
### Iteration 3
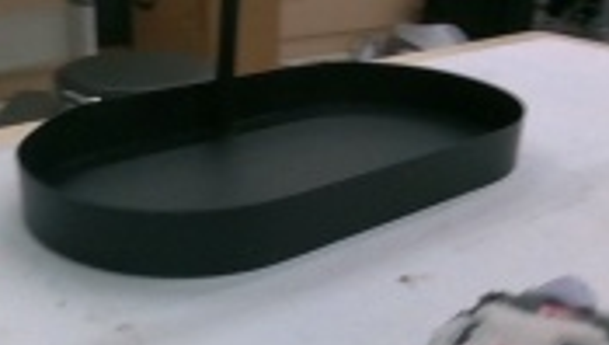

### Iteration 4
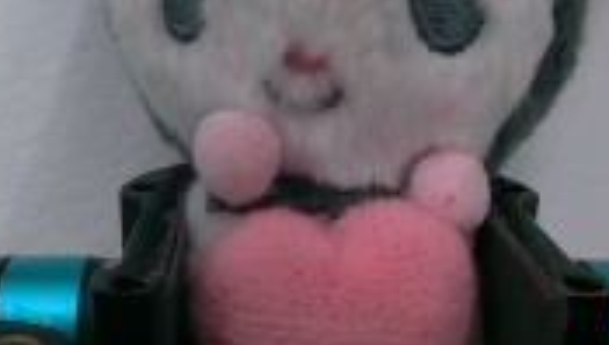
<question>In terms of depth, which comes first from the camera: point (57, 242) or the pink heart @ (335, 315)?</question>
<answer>The pink heart @ (335, 315).</answer>
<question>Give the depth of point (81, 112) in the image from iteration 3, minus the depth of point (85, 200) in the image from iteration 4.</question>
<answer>26.2 cm.</answer>
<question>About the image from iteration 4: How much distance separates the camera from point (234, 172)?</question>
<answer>6.8 cm.</answer>
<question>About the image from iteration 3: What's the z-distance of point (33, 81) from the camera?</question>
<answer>195.1 cm.</answer>
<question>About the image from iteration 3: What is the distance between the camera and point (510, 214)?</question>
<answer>37.6 cm.</answer>
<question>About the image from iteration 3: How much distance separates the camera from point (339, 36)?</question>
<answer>317.0 cm.</answer>
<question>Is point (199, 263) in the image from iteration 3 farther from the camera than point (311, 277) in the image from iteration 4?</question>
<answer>Yes.</answer>
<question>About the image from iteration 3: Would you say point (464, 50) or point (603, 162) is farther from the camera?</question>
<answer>Point (464, 50).</answer>
